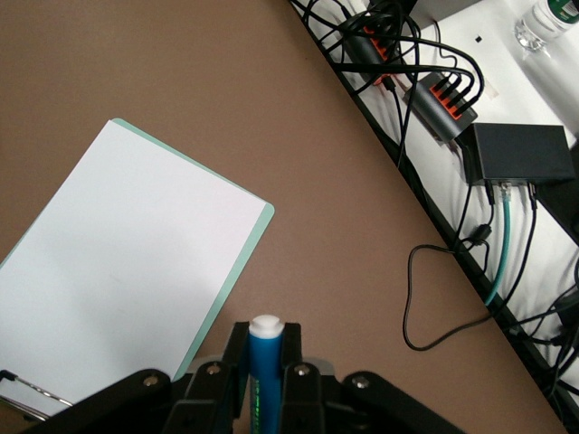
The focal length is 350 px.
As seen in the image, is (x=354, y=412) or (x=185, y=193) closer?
(x=354, y=412)

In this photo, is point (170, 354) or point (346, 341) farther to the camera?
point (346, 341)

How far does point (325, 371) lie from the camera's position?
0.481 ft

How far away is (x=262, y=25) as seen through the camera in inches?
18.79

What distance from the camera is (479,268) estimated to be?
476 mm

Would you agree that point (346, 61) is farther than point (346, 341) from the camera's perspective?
Yes

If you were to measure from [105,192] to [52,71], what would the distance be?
16.2 cm

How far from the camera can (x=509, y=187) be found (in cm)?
49.6

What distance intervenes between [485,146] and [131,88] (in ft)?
1.546

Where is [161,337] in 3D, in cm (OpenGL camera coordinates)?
(-14.1, -12.9, -37.6)

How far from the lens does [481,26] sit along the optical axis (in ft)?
1.843

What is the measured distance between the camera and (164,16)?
0.452m

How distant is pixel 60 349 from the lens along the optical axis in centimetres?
35.6

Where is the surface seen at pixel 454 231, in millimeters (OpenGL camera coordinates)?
(225, -18, -482)

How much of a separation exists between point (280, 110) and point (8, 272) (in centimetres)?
35.7

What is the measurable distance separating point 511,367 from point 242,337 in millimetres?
454

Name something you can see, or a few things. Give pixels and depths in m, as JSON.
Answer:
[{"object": "blue marker", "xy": [263, 371], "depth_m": 0.147}]

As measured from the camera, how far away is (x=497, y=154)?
19.01 inches
